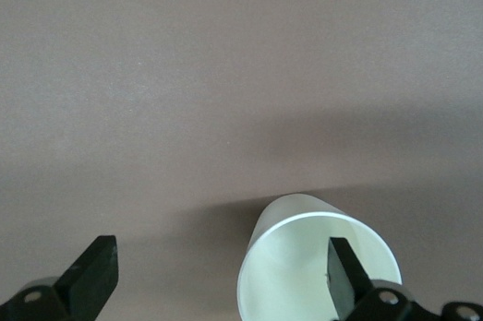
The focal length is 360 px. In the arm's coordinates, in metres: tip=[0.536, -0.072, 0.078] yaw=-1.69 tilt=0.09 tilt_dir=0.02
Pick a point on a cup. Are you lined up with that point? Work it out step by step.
Cup: at (294, 303)
Where the gripper would land: (231, 211)
Error right in the image: about 0.038 m
Error up in the image: about -0.047 m
Image right, in the arm's axes = (cos(yaw), sin(yaw)) = (cos(-1.69), sin(-1.69)) = (-0.119, -0.993)
Image up, in the arm's axes = (-sin(yaw), cos(yaw)) = (0.993, -0.119)
Move = error right * image right + error up * image up = 0.038 * (-0.119, -0.993) + (-0.047) * (0.993, -0.119) = (-0.051, -0.032) m
New position = tip + move = (0.536, -0.072) + (-0.051, -0.032) = (0.485, -0.104) m
Distance to move = sqrt((-0.051)^2 + (-0.032)^2) = 0.060 m
Lined up (within 0.02 m)? 0.060 >= 0.02, so no
